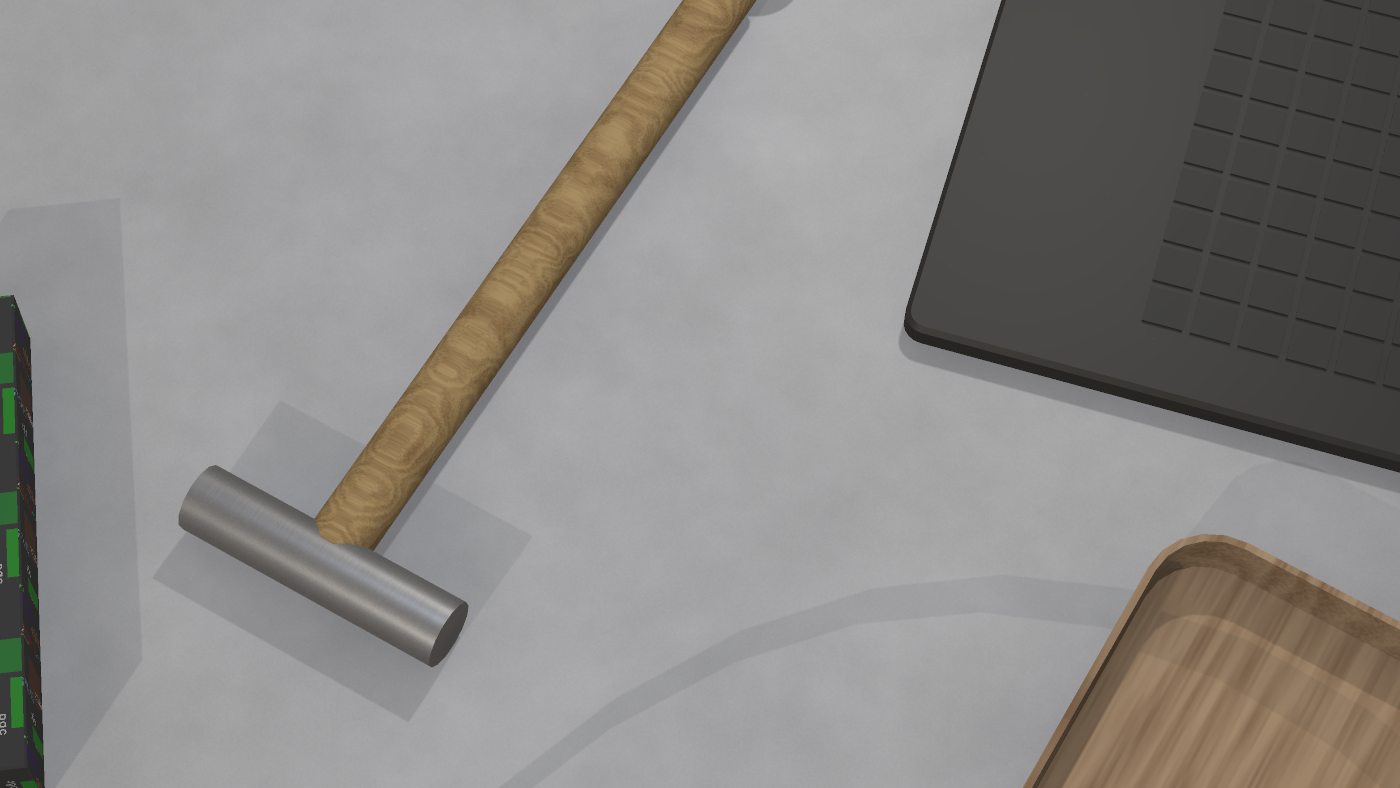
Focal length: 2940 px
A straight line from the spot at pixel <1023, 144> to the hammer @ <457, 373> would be 24.9 cm long.
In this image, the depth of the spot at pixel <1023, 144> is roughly 117.8 cm.
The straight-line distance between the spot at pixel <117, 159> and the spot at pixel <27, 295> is 7.0 cm.
